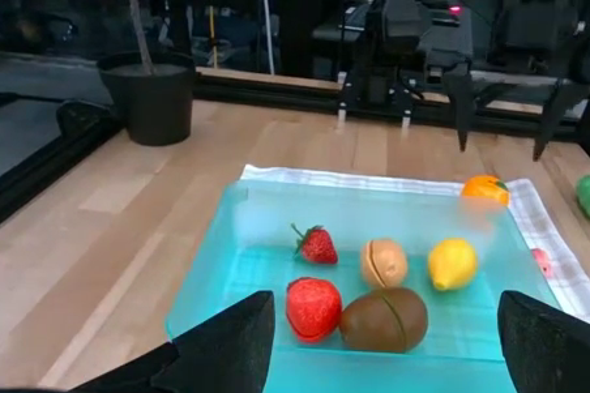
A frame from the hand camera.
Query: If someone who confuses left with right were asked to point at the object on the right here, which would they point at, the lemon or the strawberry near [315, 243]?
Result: the strawberry
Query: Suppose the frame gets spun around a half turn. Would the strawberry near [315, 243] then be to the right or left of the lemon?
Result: right
